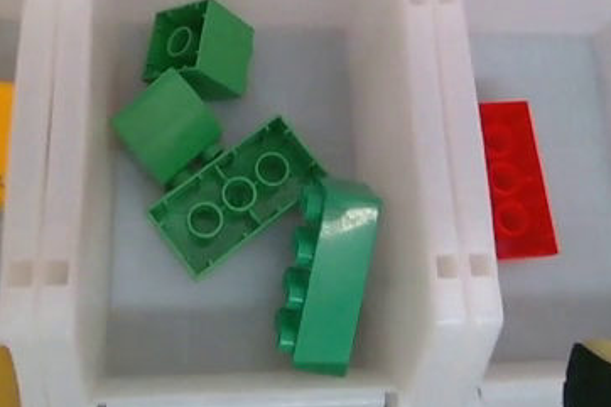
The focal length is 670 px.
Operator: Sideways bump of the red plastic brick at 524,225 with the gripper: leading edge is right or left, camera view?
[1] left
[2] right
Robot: 2
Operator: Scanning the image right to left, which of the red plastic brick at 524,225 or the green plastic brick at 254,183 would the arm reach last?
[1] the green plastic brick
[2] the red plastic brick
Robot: 1
